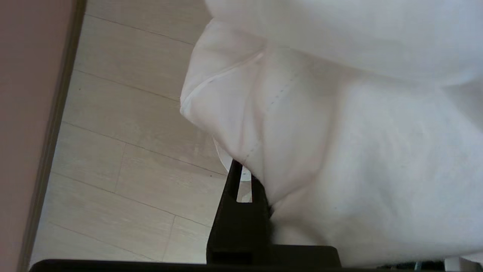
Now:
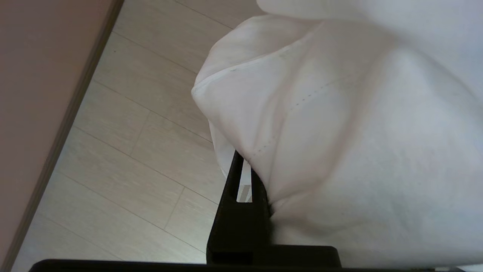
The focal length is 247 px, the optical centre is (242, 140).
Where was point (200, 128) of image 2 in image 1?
[179, 152]
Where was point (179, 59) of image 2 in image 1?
[145, 85]
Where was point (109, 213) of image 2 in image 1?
[104, 255]
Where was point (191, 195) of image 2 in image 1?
[183, 223]
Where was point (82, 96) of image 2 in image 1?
[55, 140]
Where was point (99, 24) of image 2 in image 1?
[57, 65]
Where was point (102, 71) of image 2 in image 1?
[71, 111]
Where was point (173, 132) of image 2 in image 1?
[153, 161]
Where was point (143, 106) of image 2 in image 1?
[118, 140]
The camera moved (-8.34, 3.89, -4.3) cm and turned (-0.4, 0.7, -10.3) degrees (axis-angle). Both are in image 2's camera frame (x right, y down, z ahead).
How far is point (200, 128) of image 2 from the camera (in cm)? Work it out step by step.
Same point in image 1: (179, 152)
Lens distortion: small
Without the rotation = (179, 152) rotated by (0.4, -0.7, 10.3) degrees = (175, 139)
Disparity in x = 175 − 200 = -25 px
Pixels from centre = 175 − 242 = -67 px
Depth = (focal length × move right − pixels from centre × move ahead) ÷ disparity = (247 × (-8.34) − (-67) × (-4.3)) ÷ (-25) = (-2059.98 − 288.1) ÷ (-25) = -2348.08 ÷ (-25) = 93.9 cm
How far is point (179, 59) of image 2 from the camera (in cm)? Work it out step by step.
Same point in image 1: (145, 85)
Lens distortion: small
Without the rotation = (145, 85) rotated by (0.4, -0.7, 10.3) degrees = (153, 66)
Disparity in x = 153 − 179 = -26 px
Pixels from centre = 153 − 242 = -89 px
Depth = (focal length × move right − pixels from centre × move ahead) ÷ disparity = (247 × (-8.34) − (-89) × (-4.3)) ÷ (-26) = (-2059.98 − 382.7) ÷ (-26) = -2442.68 ÷ (-26) = 93.9 cm
